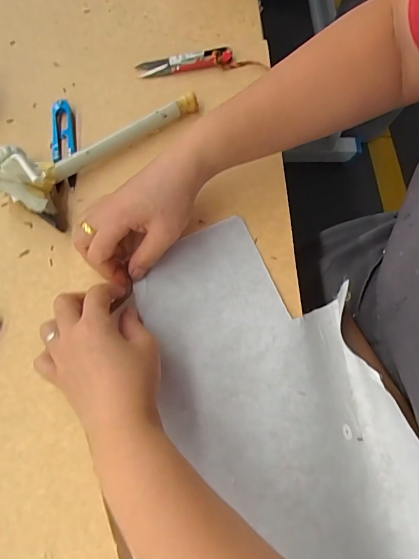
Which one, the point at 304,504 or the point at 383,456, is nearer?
the point at 304,504

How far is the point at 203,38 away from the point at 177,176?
24.3 cm

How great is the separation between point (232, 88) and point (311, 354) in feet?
0.97

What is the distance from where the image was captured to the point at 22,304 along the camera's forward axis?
33.6cm

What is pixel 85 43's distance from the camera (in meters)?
0.43

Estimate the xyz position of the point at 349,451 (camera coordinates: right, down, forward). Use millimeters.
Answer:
(115, 141, 318)

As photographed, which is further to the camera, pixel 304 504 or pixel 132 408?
pixel 304 504

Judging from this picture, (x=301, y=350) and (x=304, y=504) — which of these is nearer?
(x=304, y=504)

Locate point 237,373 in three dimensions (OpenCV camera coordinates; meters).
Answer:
(0.023, 0.077, 0.317)

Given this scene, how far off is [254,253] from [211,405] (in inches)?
5.39

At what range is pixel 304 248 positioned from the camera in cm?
51.2

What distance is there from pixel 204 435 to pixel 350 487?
0.12 m

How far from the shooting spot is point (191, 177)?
305 millimetres

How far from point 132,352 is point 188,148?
0.526ft

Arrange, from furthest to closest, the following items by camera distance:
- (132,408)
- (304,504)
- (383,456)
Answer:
(383,456) > (304,504) > (132,408)

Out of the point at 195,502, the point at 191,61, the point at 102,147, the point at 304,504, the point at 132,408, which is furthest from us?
the point at 191,61

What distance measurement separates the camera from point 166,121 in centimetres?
39.0

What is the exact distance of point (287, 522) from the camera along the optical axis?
0.28 metres

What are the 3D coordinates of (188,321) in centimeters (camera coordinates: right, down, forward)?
(-1.9, 3.6, 33.3)

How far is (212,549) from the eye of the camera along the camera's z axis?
189 millimetres

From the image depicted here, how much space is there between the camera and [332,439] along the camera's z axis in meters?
0.31

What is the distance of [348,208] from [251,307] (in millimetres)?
341

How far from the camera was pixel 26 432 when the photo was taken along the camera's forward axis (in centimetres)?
30.2
